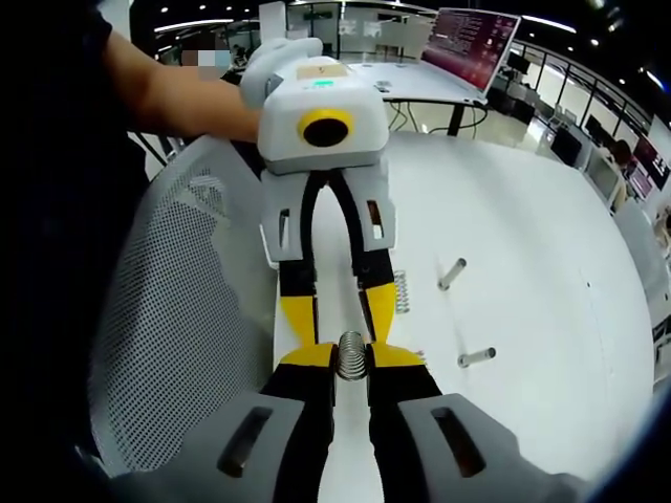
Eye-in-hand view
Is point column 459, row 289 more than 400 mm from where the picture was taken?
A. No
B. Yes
A
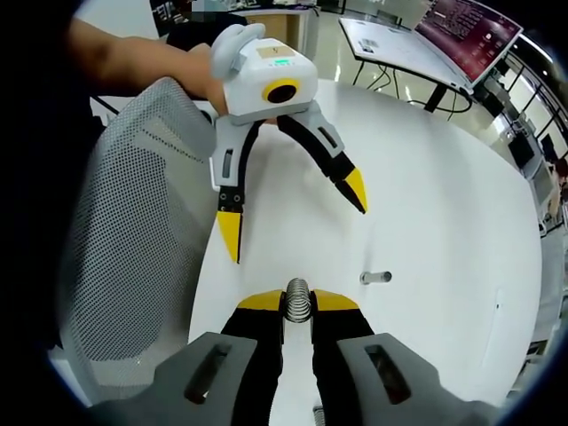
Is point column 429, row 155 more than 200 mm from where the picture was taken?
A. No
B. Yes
B
